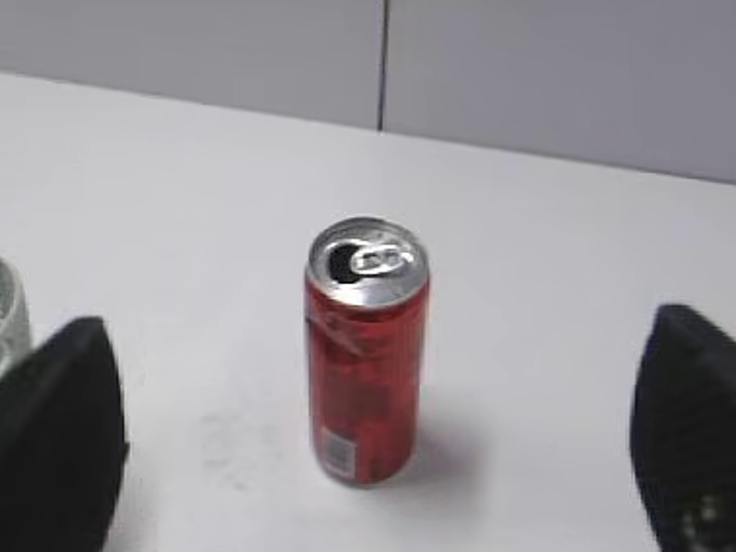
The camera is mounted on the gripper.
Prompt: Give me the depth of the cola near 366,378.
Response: Maybe 42.2 cm.

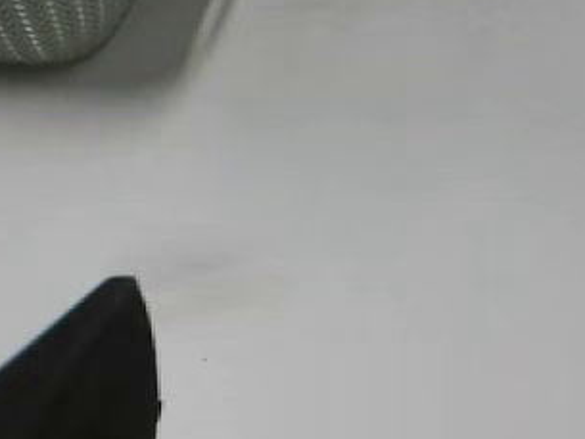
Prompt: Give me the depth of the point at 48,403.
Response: Maybe 9.2 cm.

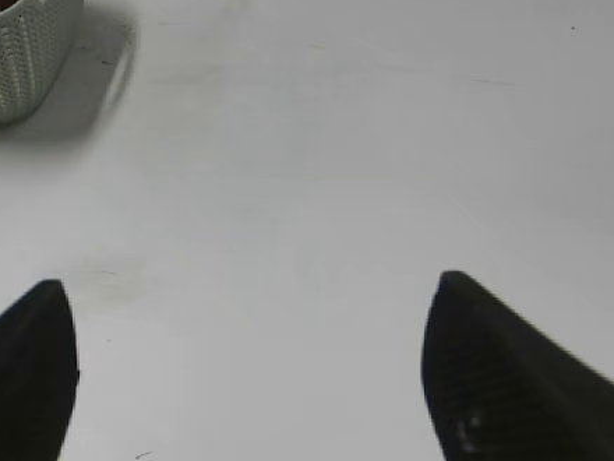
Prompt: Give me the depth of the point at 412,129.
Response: Maybe 42.3 cm.

